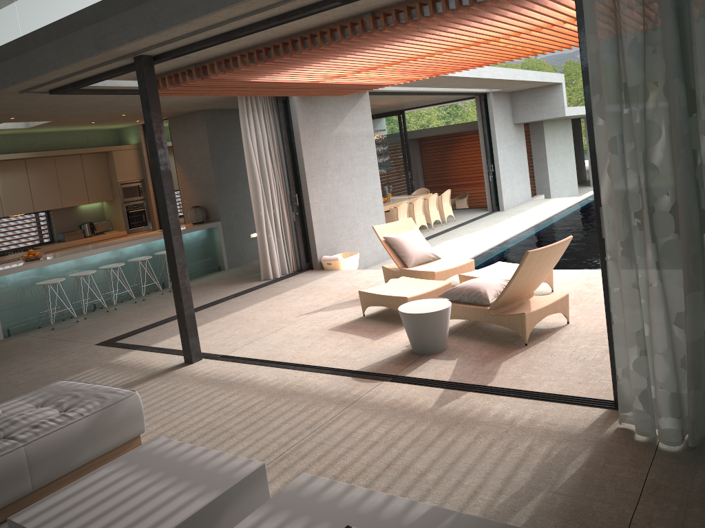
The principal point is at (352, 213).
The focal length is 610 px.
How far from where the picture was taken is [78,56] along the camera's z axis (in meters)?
5.47

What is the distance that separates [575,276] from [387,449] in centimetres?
443

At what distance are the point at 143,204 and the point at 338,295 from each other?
6.01 meters

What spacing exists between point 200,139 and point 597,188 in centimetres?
870

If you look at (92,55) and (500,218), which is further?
(500,218)

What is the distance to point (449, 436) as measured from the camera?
3731 millimetres

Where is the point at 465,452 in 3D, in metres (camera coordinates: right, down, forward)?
(0.65, 1.38, 3.51)

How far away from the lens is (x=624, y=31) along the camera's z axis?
3159mm

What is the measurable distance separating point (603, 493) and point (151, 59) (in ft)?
16.3

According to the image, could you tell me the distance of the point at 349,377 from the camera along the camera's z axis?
495 centimetres

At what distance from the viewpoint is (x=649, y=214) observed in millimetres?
3193

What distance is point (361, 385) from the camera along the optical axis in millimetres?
4742

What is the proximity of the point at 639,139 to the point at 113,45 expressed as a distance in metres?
4.17

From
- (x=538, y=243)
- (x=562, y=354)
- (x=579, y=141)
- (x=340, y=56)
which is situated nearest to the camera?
(x=562, y=354)

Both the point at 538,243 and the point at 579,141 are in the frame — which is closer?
the point at 538,243

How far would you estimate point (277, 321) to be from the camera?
710cm

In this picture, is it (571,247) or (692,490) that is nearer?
(692,490)

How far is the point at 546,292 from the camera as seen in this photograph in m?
6.76

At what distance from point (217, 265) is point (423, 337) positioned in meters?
6.64

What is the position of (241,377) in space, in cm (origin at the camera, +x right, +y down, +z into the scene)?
(-97, 143, 529)

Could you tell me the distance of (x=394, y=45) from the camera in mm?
5763

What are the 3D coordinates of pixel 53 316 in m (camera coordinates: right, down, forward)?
(-4.29, 1.49, 8.73)

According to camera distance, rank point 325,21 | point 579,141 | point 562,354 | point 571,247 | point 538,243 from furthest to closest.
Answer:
point 579,141 → point 538,243 → point 571,247 → point 325,21 → point 562,354
